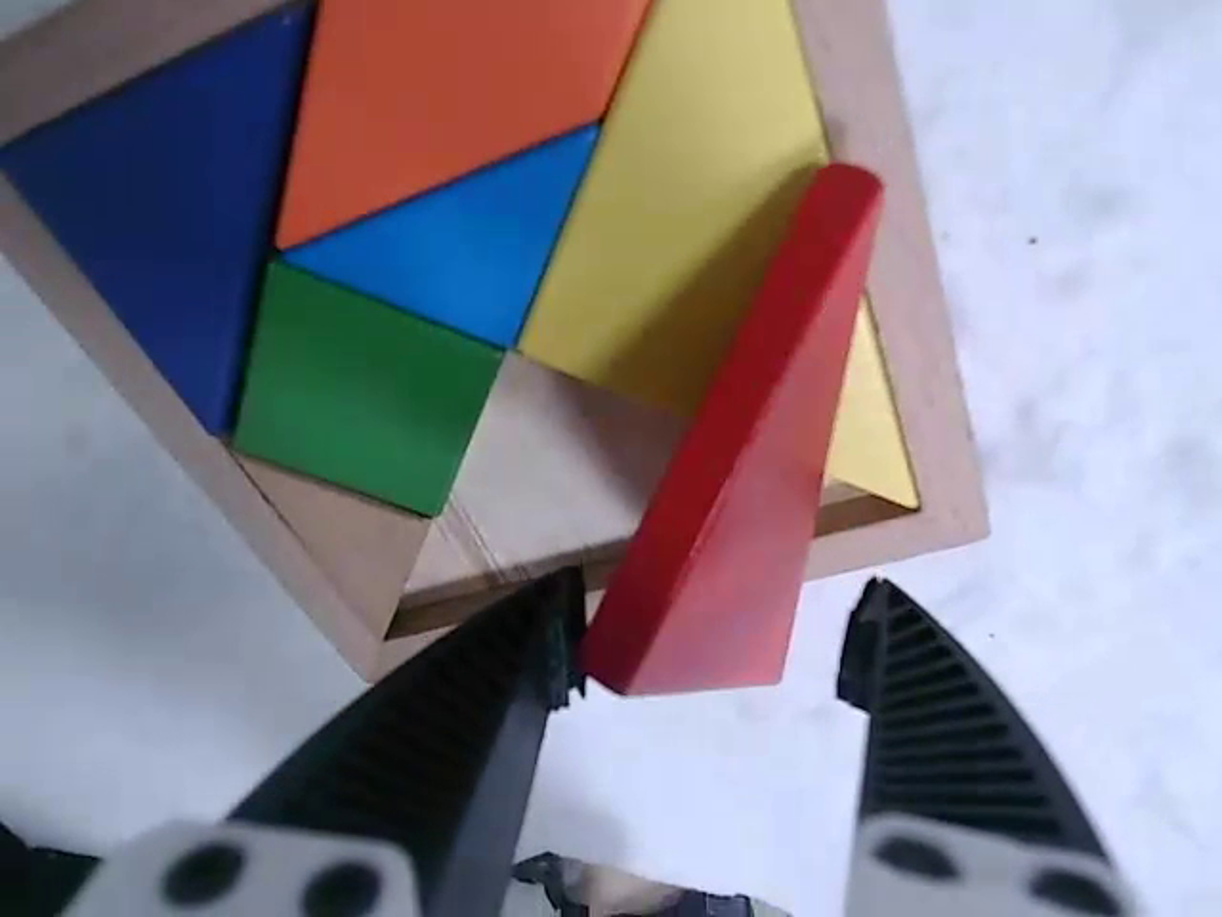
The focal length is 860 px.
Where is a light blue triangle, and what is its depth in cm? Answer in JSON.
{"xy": [455, 256], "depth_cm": 11.1}
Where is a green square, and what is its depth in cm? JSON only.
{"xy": [363, 400], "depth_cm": 12.5}
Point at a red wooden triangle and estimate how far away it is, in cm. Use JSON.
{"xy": [697, 543], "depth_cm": 10.2}
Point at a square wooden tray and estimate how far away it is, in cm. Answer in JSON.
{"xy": [384, 577], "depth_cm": 15.1}
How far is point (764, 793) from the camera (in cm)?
20.9
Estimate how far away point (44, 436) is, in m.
0.145
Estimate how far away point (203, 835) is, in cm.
7.7
